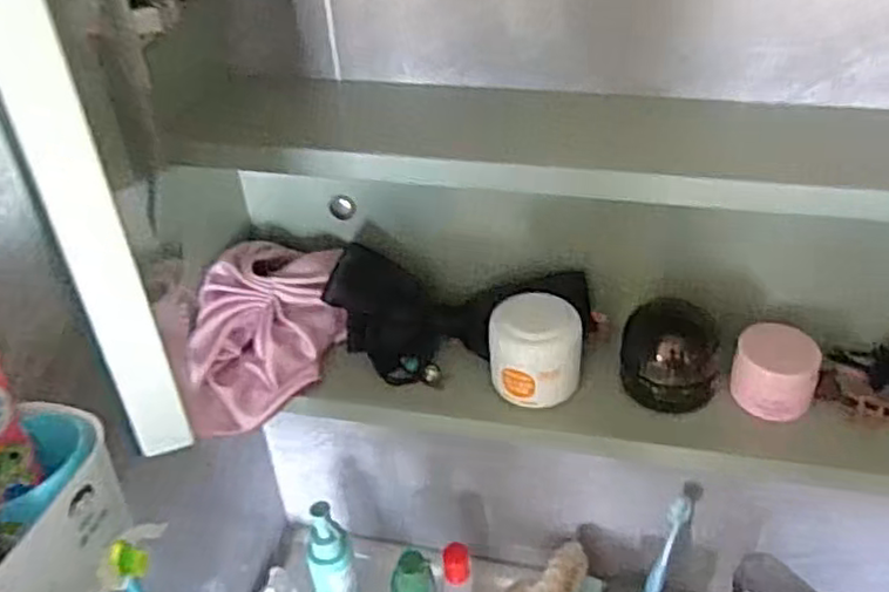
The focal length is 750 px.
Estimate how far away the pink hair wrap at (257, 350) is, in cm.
51.1
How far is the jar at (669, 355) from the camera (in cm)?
48.1
